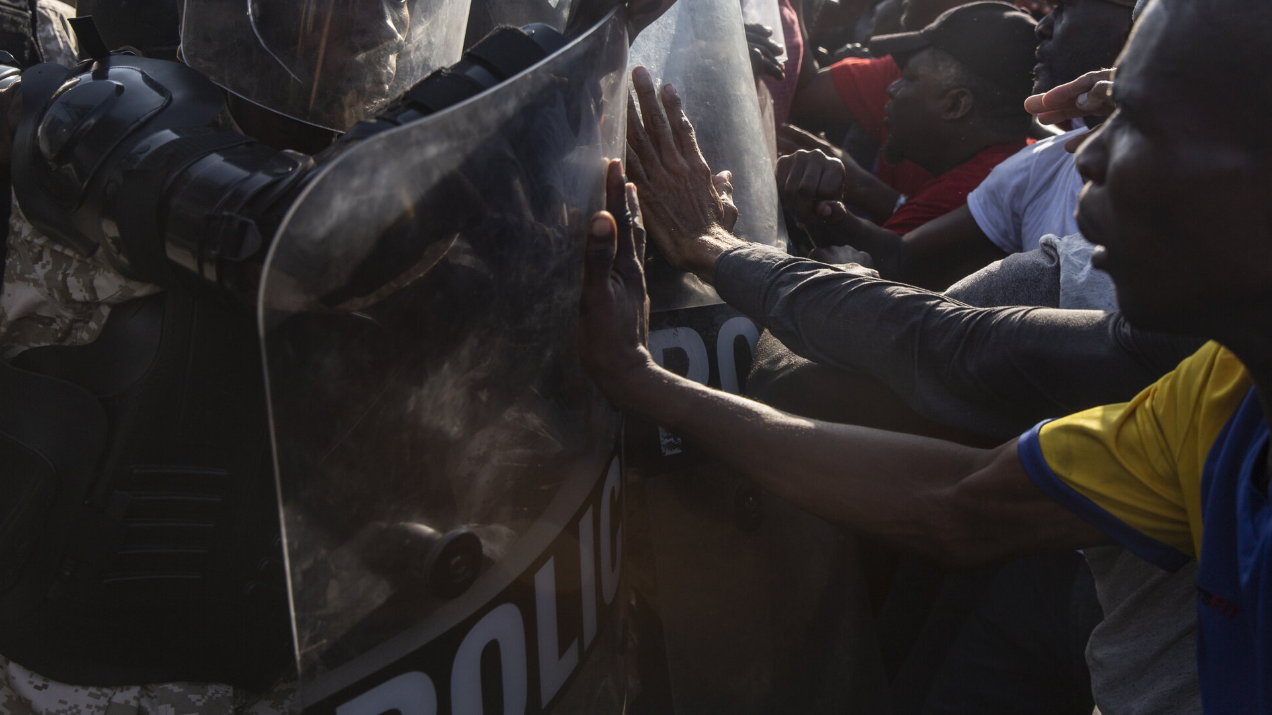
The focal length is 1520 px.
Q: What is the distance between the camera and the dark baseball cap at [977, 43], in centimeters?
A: Approximately 230.5 cm.
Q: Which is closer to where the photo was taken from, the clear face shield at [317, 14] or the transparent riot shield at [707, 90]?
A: The clear face shield.
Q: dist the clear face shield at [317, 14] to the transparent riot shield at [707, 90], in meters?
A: Approximately 0.494 m.
